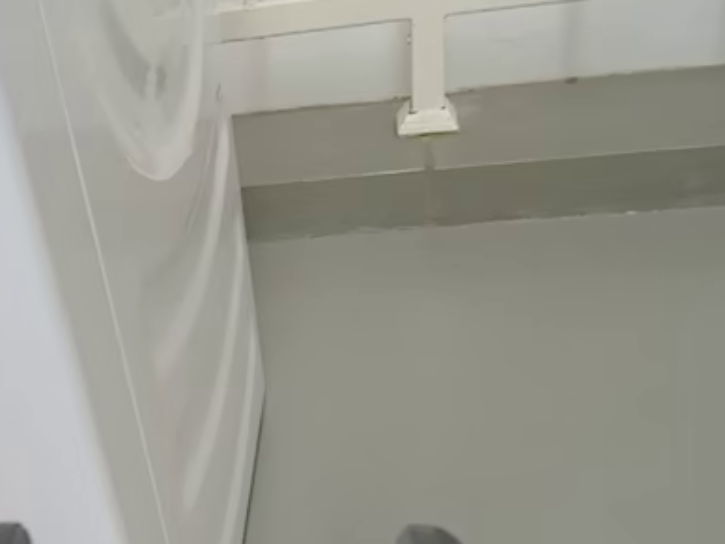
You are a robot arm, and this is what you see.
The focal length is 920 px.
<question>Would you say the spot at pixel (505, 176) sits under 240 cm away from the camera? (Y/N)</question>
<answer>Y</answer>
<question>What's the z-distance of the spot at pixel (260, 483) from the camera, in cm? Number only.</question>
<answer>79</answer>
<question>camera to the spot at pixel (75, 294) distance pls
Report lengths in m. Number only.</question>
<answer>0.35</answer>
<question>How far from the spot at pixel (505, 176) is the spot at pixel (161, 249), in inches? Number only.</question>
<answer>29</answer>
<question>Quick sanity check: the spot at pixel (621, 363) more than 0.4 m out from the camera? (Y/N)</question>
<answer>Y</answer>
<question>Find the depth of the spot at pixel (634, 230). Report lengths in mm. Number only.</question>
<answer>1178</answer>
